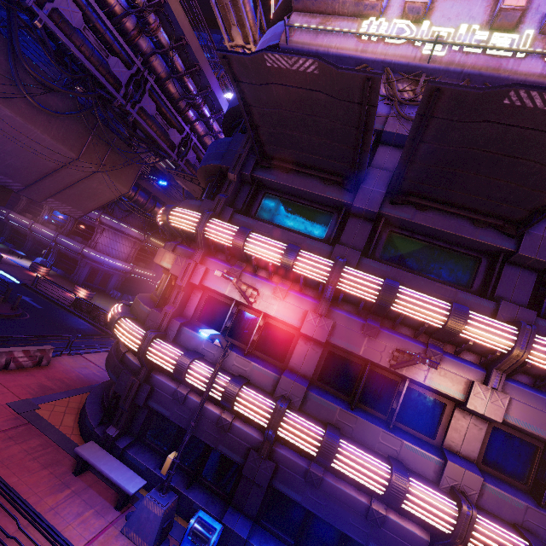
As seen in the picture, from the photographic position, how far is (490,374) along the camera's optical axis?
7465 mm

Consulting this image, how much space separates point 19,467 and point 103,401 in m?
3.23

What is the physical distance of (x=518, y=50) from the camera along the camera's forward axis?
7.77 meters

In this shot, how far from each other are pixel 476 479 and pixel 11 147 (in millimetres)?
24303

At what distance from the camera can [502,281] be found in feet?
27.7

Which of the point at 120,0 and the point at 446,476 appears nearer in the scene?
the point at 446,476

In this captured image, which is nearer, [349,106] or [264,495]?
[349,106]

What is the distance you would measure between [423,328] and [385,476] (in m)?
4.03

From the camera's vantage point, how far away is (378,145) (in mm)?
10375

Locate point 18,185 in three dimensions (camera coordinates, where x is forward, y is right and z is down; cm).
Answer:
(1708, -1593, -547)

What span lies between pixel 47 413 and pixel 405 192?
51.2 feet

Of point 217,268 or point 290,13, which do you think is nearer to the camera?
point 217,268

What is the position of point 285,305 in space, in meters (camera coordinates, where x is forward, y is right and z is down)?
(9.39, 0.43, 1.13)

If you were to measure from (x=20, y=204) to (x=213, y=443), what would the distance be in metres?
47.7

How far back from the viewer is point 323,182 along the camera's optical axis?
32.6 feet

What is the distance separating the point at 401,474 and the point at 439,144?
8423 mm

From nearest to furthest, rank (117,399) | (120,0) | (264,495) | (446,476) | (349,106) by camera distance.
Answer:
(349,106), (446,476), (264,495), (117,399), (120,0)

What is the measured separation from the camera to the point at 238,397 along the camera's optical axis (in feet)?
27.2

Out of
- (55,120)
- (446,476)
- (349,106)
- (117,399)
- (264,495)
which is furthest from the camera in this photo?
(55,120)

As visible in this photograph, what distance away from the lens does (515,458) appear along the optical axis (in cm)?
775

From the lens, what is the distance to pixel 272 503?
8891 millimetres

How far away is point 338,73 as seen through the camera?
5.97 meters

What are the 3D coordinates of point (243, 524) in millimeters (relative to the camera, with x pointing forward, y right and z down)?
(8477, -914, 7801)
